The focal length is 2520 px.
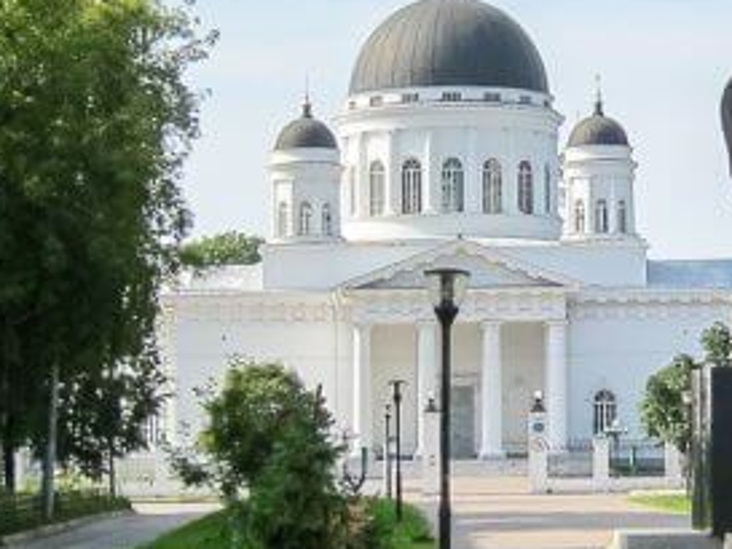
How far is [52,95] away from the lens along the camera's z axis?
138 ft

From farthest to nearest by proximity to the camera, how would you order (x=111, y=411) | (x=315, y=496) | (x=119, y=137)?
(x=111, y=411), (x=119, y=137), (x=315, y=496)

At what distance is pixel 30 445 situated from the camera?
2191 inches

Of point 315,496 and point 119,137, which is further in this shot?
point 119,137

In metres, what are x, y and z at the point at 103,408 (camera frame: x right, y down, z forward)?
(-5.97, 3.04, 58.10)

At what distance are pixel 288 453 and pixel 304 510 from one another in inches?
11.8

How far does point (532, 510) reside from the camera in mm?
59363

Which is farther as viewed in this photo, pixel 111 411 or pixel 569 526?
pixel 111 411

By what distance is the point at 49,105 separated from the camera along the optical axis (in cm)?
4199

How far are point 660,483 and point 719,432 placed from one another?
52.8 m

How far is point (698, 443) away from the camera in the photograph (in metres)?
28.2

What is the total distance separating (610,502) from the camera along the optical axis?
217ft

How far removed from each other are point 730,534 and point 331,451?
1754cm

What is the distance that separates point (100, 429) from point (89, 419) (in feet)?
1.73

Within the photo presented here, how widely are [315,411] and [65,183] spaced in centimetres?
3180

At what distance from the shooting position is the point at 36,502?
50262mm

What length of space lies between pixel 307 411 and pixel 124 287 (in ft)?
113

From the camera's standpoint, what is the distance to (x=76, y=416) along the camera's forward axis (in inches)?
2282

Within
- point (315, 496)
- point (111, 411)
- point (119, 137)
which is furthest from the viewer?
point (111, 411)

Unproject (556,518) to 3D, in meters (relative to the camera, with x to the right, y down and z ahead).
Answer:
(3.97, 5.08, 52.57)

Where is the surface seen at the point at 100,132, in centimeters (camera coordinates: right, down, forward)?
(-446, -240, 4268)

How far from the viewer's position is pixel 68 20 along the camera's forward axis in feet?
139
